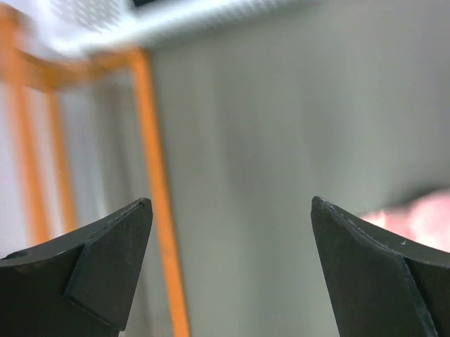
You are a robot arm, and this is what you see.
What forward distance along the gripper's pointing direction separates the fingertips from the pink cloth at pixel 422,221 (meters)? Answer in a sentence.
Along where the gripper points, the separation between its tips and the pink cloth at pixel 422,221 is 0.044 meters.
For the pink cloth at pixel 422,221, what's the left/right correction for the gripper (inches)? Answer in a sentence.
The lateral offset of the pink cloth at pixel 422,221 from the gripper fingertips is 7.0 inches to the right.
